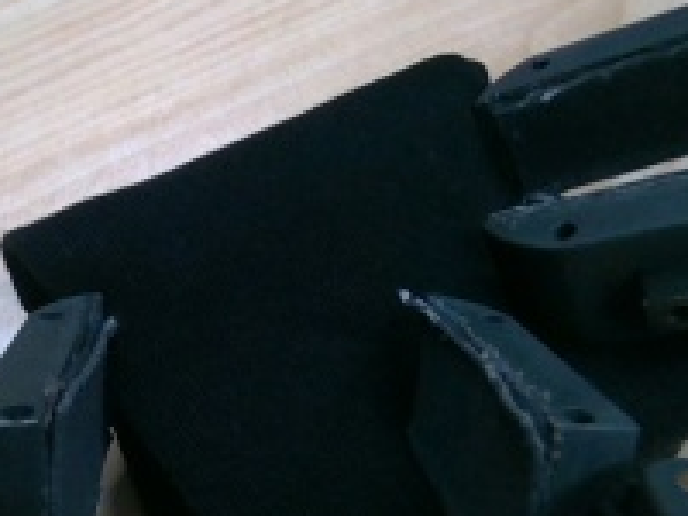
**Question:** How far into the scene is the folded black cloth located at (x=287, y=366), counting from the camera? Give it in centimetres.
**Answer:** 9.6 centimetres.

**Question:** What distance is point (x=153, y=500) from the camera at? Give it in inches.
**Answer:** 3.6 inches.

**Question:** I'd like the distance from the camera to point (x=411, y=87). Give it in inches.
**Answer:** 4.8 inches.

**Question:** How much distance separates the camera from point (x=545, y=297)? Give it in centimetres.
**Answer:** 10.1 centimetres.

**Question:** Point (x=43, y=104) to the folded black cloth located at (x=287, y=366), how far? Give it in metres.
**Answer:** 0.088 metres.

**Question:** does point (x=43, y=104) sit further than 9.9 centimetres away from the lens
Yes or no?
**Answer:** Yes.

